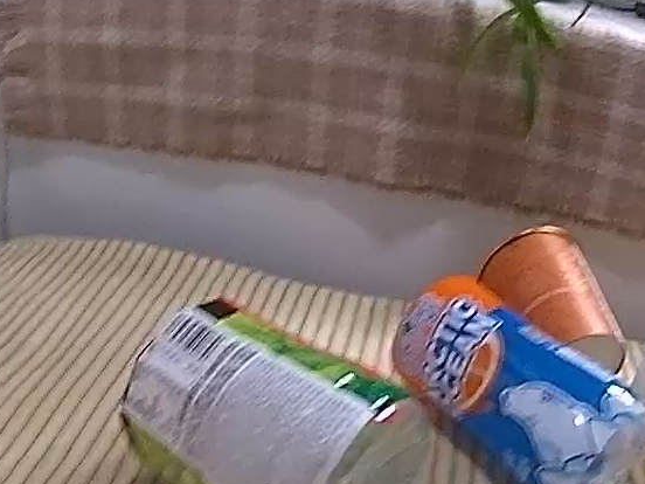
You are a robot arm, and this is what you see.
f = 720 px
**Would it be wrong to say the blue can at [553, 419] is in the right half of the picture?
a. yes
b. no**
b

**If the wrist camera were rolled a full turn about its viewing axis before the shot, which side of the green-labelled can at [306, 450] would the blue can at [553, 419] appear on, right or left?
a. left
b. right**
b

